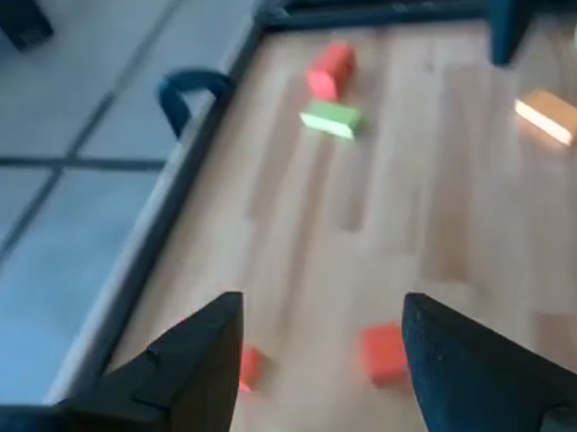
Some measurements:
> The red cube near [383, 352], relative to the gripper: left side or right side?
right
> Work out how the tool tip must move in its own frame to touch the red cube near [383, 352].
5.4 centimetres to the right, 12.9 centimetres down, 17.7 centimetres forward
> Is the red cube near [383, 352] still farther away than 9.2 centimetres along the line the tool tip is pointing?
yes
